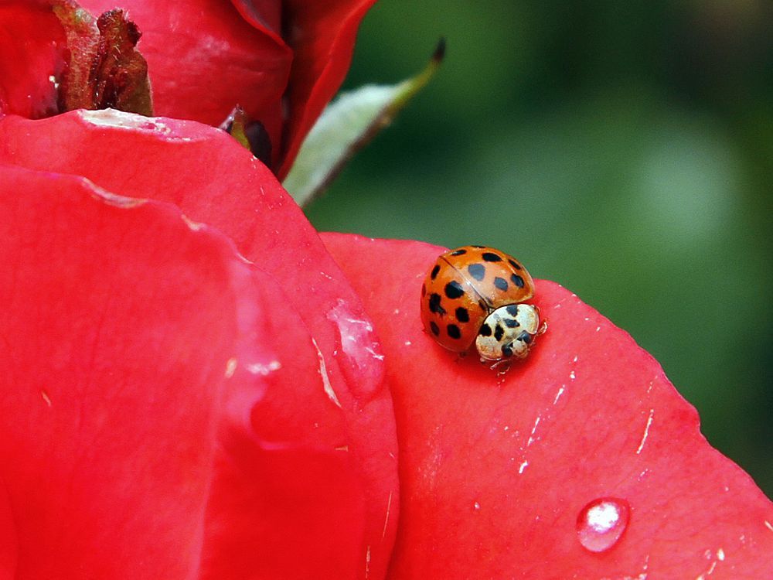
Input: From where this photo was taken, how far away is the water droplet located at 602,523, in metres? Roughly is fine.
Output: 0.07 metres
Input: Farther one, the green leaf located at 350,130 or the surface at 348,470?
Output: the green leaf located at 350,130
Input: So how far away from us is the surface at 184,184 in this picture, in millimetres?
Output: 72 millimetres
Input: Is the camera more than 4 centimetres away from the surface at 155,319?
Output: yes
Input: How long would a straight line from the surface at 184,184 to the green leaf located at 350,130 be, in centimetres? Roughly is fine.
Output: 3 centimetres
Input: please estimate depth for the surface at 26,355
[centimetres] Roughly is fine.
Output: 7 centimetres
